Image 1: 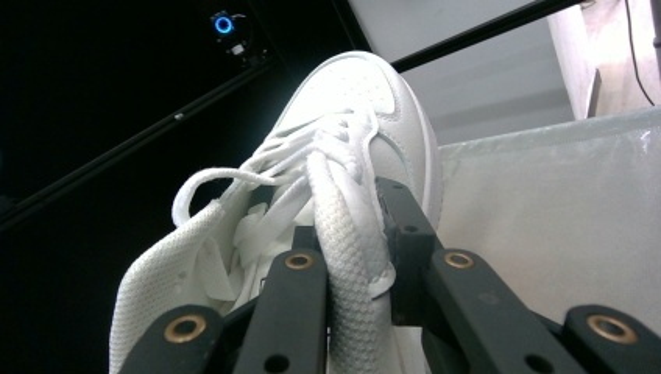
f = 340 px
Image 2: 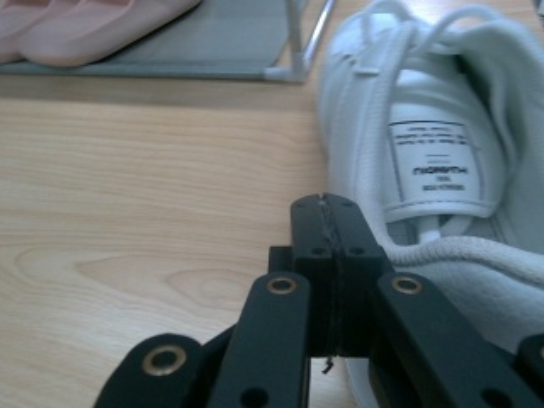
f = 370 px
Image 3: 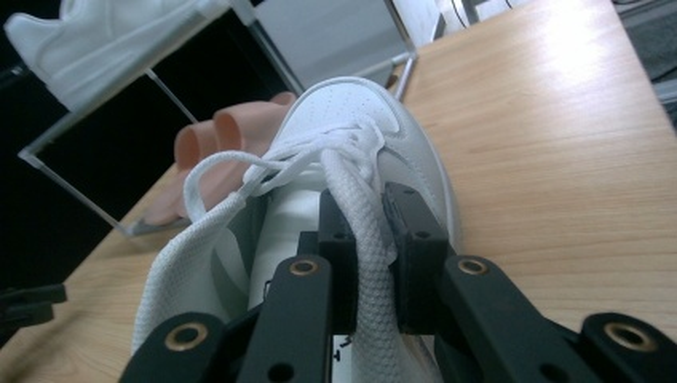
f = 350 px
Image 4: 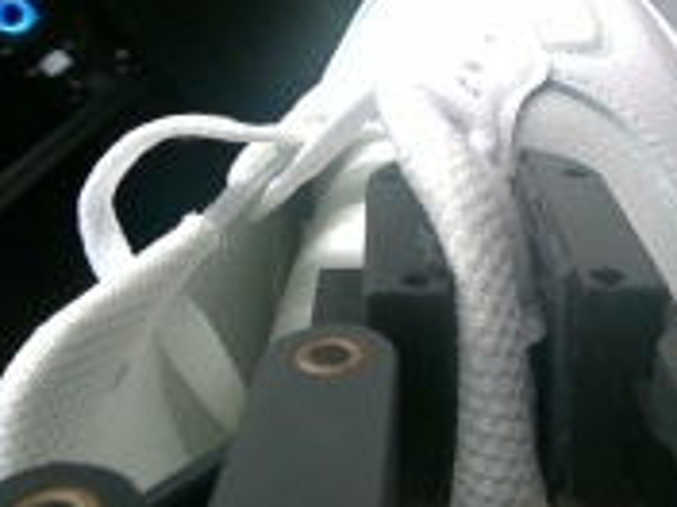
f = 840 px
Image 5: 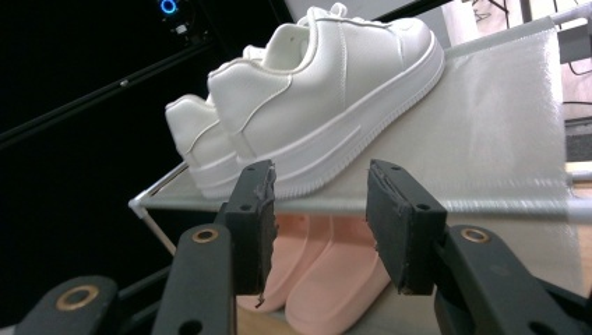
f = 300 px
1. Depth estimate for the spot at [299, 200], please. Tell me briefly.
I'd say 21.2cm.
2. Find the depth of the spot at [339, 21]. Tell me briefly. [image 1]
Roughly 127.1cm.
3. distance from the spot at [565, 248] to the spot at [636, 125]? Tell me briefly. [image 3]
Approximately 10.0cm.
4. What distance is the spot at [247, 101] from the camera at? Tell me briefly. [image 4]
Around 151.9cm.
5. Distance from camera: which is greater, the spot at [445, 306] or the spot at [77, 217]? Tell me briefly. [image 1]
The spot at [77, 217] lies farther out.
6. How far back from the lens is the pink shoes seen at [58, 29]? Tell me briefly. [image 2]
Somewhere near 36.8cm.
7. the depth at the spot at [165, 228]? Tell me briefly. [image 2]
It's 22.6cm away.
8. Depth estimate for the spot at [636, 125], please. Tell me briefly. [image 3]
I'd say 21.5cm.
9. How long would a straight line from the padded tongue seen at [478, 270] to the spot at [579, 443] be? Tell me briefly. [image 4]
2.0cm
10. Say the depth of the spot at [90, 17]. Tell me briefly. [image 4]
141.3cm or so.
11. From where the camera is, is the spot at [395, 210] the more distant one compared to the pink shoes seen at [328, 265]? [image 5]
No
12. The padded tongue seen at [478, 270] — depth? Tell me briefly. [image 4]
I'd say 8.9cm.
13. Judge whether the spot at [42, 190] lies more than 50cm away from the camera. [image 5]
Yes
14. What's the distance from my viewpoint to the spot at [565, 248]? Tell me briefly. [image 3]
Maybe 18.6cm.
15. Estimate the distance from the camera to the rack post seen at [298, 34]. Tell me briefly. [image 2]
Approximately 28.5cm.
